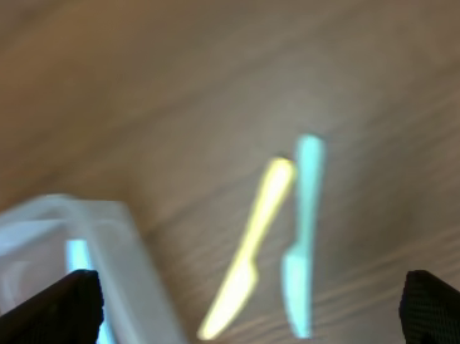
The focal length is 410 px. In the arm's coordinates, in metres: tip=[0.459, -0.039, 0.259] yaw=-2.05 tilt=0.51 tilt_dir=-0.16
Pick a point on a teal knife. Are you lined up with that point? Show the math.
Teal knife: at (303, 232)
Spot straight below the gripper: (298, 200)
Error right in the image ≈ 0.004 m
Error up in the image ≈ -0.027 m
Image right, in the arm's axes = (cos(yaw), sin(yaw)) = (cos(-2.05), sin(-2.05)) = (-0.461, -0.887)
Image up, in the arm's axes = (-sin(yaw), cos(yaw)) = (0.887, -0.461)
Move = error right × image right + error up × image up = 0.004 × (-0.461, -0.887) + (-0.027) × (0.887, -0.461) = (-0.026, 0.009) m
New position = tip + move = (0.459, -0.039) + (-0.026, 0.009) = (0.433, -0.030) m
Distance to move = √((-0.026)² + 0.009²) = 0.028 m
Lined up (within 0.02 m)? 0.028 ≥ 0.02, so no
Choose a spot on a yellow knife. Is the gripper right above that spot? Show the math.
Yellow knife: at (250, 249)
Spot straight below the gripper: (298, 200)
Error right in the image ≈ -0.043 m
Error up in the image ≈ -0.044 m
Image right, in the arm's axes = (cos(yaw), sin(yaw)) = (cos(-2.05), sin(-2.05)) = (-0.461, -0.887)
Image up, in the arm's axes = (-sin(yaw), cos(yaw)) = (0.887, -0.461)
Move = error right × image right + error up × image up = -0.043 × (-0.461, -0.887) + (-0.044) × (0.887, -0.461) = (-0.019, 0.058) m
New position = tip + move = (0.459, -0.039) + (-0.019, 0.058) = (0.440, 0.019) m
Distance to move = √((-0.019)² + 0.058²) = 0.061 m
Lined up (within 0.02 m)? 0.061 ≥ 0.02, so no
